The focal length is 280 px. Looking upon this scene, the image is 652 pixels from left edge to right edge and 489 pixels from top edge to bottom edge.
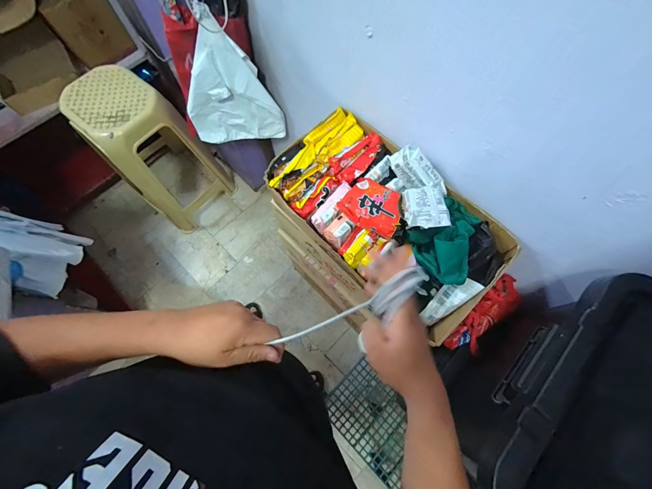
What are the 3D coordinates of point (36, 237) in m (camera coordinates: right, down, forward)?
(-0.818, -0.019, 0.779)

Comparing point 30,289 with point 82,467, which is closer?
point 82,467

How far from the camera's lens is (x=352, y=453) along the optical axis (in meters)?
1.087

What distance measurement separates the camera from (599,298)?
1.416ft

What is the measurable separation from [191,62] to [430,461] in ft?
3.286

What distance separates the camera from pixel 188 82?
81.1 centimetres

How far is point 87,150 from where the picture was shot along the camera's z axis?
119.4 centimetres

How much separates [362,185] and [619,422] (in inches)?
20.77

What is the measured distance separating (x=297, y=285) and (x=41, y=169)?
1130 millimetres

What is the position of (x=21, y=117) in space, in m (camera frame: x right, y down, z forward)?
(-1.101, -0.461, 1.000)

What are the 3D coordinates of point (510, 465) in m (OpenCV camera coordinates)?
(0.240, 0.287, 0.358)

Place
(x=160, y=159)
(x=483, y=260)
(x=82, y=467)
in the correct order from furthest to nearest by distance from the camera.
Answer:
(x=160, y=159)
(x=483, y=260)
(x=82, y=467)

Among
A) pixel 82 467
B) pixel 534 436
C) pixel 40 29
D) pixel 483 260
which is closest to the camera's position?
pixel 82 467

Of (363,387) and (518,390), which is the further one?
(363,387)

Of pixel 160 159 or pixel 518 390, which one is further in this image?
pixel 160 159

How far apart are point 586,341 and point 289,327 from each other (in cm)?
98.4

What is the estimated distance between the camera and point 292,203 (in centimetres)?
64.2

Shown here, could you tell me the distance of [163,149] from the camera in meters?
1.426

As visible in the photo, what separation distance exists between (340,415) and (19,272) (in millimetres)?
999

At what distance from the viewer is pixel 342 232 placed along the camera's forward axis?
607 millimetres

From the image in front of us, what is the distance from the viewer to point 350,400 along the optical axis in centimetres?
96.6

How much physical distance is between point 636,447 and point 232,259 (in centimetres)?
131.4

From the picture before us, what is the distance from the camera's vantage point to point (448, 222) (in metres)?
0.499
